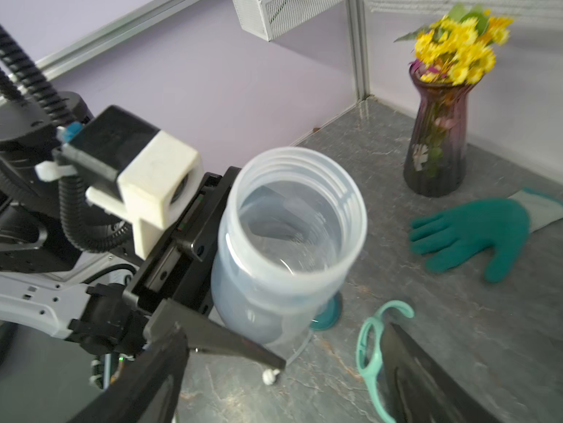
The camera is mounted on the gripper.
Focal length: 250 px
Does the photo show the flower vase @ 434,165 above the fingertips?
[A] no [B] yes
B
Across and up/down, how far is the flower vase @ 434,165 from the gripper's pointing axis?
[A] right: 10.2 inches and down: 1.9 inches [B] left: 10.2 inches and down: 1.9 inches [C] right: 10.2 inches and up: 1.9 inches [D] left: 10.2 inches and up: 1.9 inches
A
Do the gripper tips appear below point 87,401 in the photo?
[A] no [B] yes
A
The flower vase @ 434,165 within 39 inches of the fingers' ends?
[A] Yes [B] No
A
